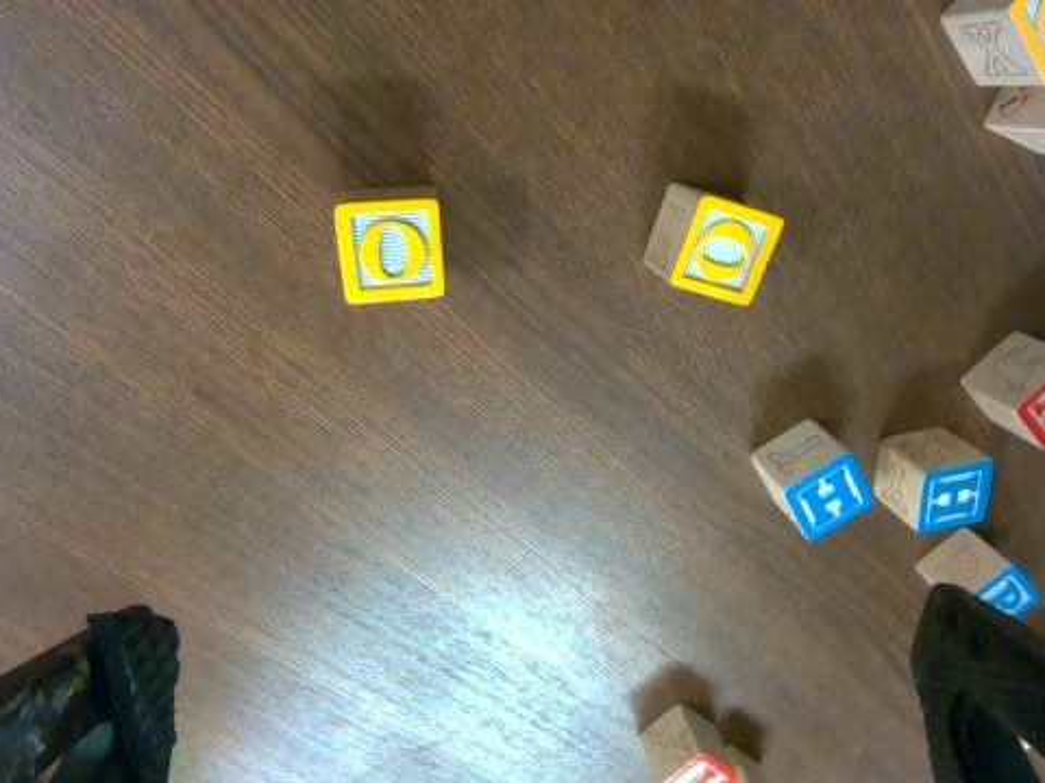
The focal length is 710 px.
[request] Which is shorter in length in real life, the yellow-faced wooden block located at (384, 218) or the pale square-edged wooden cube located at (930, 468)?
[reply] yellow-faced wooden block
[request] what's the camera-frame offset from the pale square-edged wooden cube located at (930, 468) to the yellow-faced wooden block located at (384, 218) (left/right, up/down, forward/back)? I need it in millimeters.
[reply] left 202; up 81; back 72
